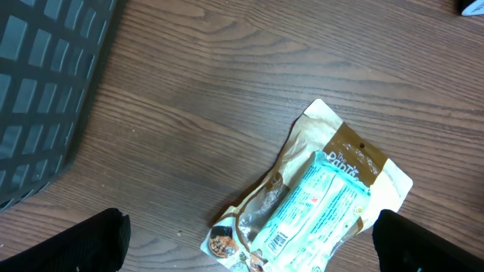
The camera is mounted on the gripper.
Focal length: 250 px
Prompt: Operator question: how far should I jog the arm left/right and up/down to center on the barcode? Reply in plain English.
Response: Centering the claw on the barcode means moving it 37 mm to the right and 139 mm down.

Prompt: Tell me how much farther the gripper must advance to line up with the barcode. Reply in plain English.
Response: For the fingertips to be even with the barcode, the arm must advance 110 mm.

